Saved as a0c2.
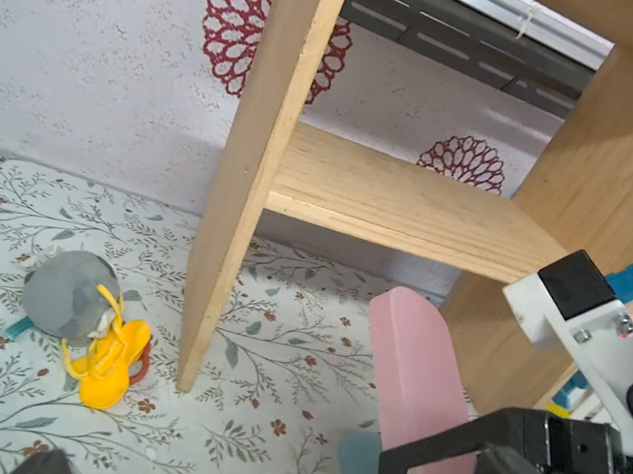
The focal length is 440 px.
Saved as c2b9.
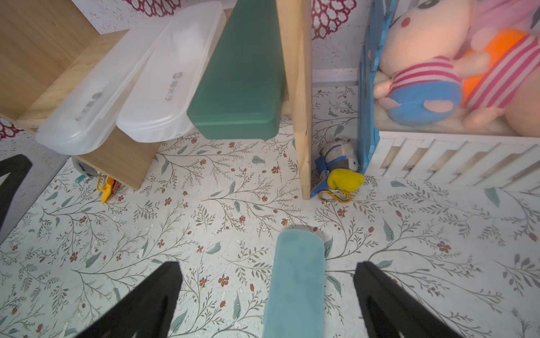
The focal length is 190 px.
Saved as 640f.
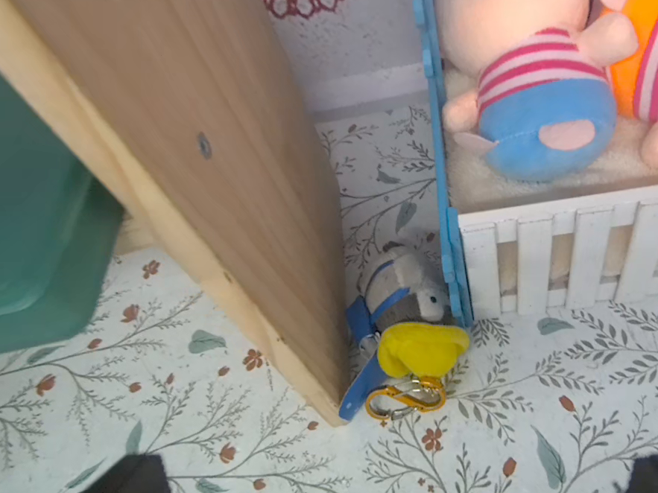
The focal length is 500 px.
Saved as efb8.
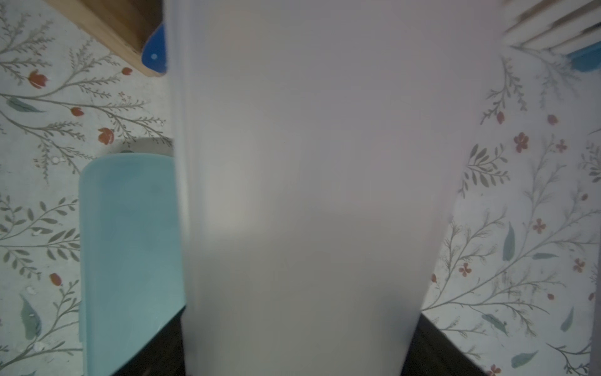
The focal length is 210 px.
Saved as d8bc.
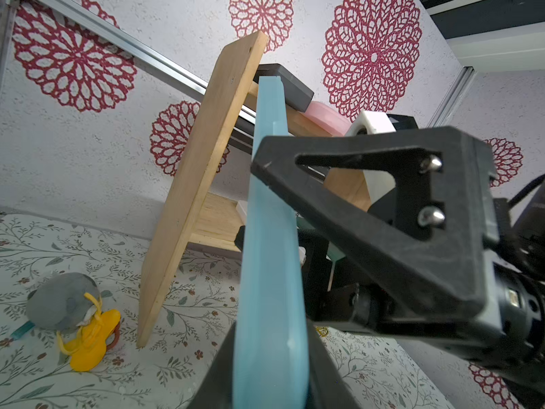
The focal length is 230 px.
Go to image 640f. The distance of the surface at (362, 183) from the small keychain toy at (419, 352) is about 18.3 cm.
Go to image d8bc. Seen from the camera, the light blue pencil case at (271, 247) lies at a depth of 7.9 cm.
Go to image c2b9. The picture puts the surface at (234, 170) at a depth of 40.3 cm.
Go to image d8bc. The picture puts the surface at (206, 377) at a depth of 7.1 cm.
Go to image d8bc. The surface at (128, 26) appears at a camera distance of 49.6 cm.
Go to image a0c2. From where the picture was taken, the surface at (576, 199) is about 53.3 cm away.
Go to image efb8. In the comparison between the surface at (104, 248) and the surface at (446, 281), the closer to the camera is the surface at (104, 248).
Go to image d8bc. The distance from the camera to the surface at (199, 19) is 52.7 cm.
